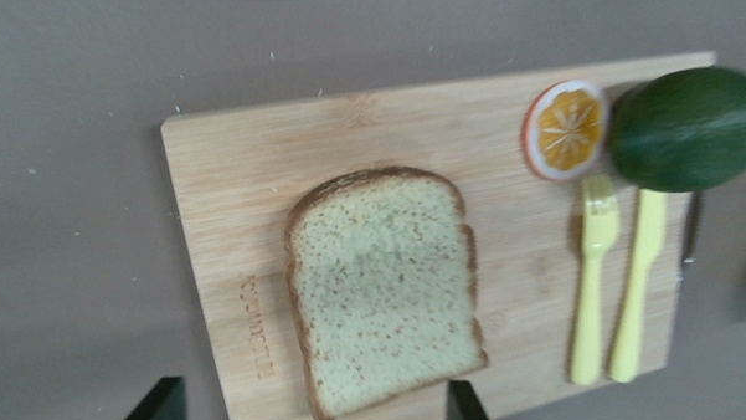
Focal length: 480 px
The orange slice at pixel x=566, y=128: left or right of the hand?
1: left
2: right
2

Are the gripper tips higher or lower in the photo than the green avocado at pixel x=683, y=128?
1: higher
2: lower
2

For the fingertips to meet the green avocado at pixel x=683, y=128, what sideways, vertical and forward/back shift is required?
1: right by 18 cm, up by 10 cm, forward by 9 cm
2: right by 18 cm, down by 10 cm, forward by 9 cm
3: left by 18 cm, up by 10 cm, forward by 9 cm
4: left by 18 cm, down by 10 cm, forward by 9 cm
1

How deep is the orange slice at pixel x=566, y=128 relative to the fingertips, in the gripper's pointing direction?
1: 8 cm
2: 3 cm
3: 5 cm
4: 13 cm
4

